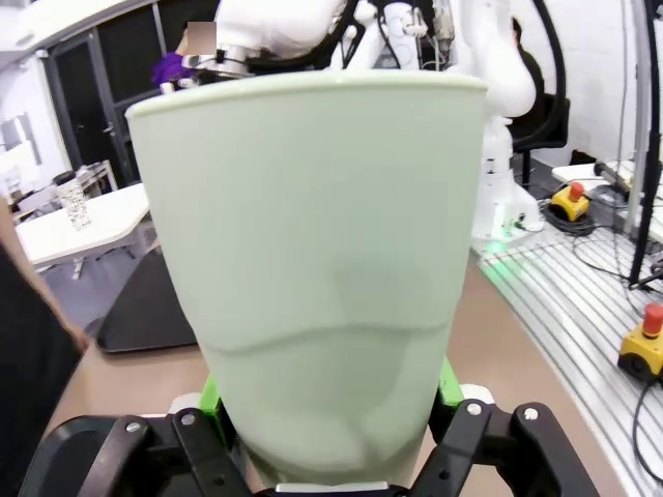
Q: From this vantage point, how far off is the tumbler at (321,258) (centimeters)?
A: around 7 cm
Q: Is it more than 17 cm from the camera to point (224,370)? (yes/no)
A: no
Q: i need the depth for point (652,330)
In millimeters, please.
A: around 390 mm
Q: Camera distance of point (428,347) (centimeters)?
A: around 9 cm
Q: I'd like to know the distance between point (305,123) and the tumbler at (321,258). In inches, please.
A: around 1 in
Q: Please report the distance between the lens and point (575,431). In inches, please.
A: around 10 in
